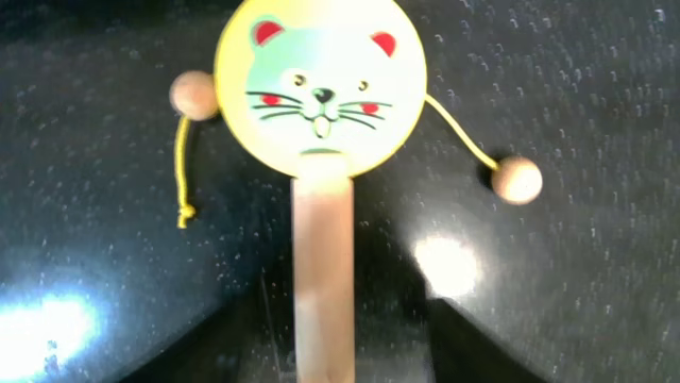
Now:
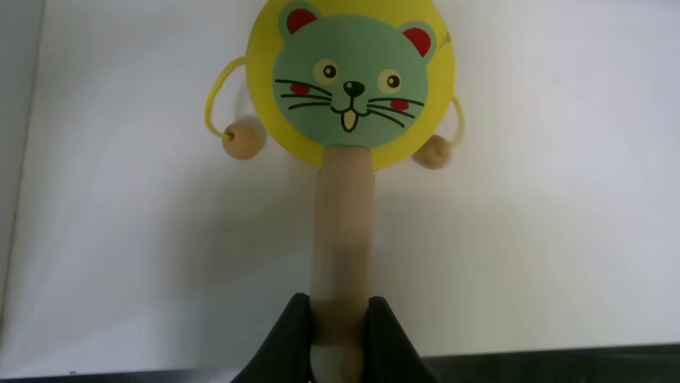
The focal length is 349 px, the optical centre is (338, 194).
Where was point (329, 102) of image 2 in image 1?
moved
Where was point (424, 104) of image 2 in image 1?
moved
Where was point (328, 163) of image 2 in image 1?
moved
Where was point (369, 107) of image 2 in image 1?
moved
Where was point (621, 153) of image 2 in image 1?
out of view
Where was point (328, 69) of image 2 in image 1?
moved
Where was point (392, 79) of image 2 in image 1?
moved
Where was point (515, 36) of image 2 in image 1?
out of view
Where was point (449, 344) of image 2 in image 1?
out of view
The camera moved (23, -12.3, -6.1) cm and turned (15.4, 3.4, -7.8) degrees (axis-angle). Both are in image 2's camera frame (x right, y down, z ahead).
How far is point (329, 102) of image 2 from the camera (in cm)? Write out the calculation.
Match in image 1: it moved, so can't triangulate
Estimated depth ≈ 8.6 cm
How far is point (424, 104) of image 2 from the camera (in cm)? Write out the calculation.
Match in image 1: it moved, so can't triangulate
Estimated depth ≈ 9.2 cm
